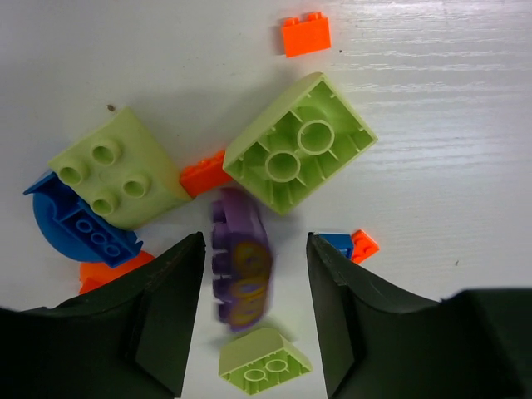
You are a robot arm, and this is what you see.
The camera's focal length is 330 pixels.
you're the gripper. is the purple brick at (x=242, y=283) less than 1 cm from your fingertips? Yes or no?
=> No
you're the gripper. is the orange brick at (x=204, y=172) less than 6 cm from your fingertips? Yes or no?
=> Yes
you're the gripper. is the lime brick at (x=299, y=150) less than 8 cm from your fingertips? Yes or no?
=> Yes
